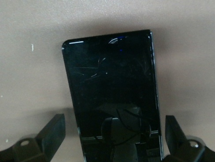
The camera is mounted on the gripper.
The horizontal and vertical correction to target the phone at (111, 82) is 0.2 centimeters left and 4.4 centimeters up.
